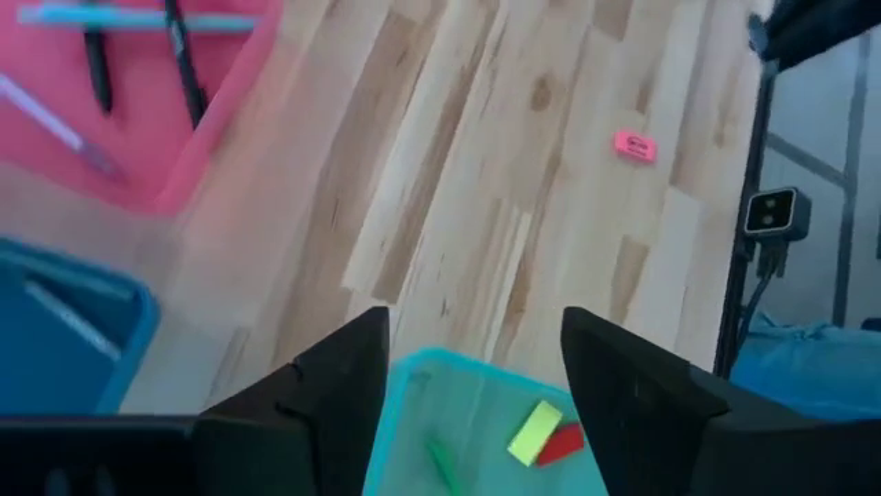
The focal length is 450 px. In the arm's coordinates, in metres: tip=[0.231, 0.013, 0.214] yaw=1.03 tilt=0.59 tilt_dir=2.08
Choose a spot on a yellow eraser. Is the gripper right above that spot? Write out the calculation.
Yellow eraser: at (540, 426)
Going straight down, the gripper lands at: (357, 324)
Offset right in the image ≈ 0.147 m
Offset up in the image ≈ -0.082 m
Image right, in the arm's axes = (cos(yaw), sin(yaw)) = (cos(1.03), sin(1.03)) = (0.515, 0.857)
Image up, in the arm's axes = (-sin(yaw), cos(yaw)) = (-0.857, 0.515)
Move = offset right * image right + offset up * image up = 0.147 * (0.515, 0.857) + (-0.082) * (-0.857, 0.515) = (0.146, 0.084) m
Target = tip + move = (0.231, 0.013) + (0.146, 0.084) = (0.377, 0.097) m
Distance to move = sqrt(0.146^2 + 0.084^2) = 0.168 m
Lined up (within 0.02 m)? 0.168 >= 0.02, so no
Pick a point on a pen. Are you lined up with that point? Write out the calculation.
Pen: at (194, 94)
Going straight down, the gripper lands at: (357, 324)
Offset right in the image ≈ -0.117 m
Offset up in the image ≈ 0.154 m
Image right, in the arm's axes = (cos(yaw), sin(yaw)) = (cos(1.03), sin(1.03)) = (0.515, 0.857)
Image up, in the arm's axes = (-sin(yaw), cos(yaw)) = (-0.857, 0.515)
Move = offset right * image right + offset up * image up = -0.117 * (0.515, 0.857) + 0.154 * (-0.857, 0.515) = (-0.192, -0.021) m
Target = tip + move = (0.231, 0.013) + (-0.192, -0.021) = (0.039, -0.008) m
Distance to move = sqrt((-0.192)^2 + (-0.021)^2) = 0.193 m
Lined up (within 0.02 m)? 0.193 >= 0.02, so no
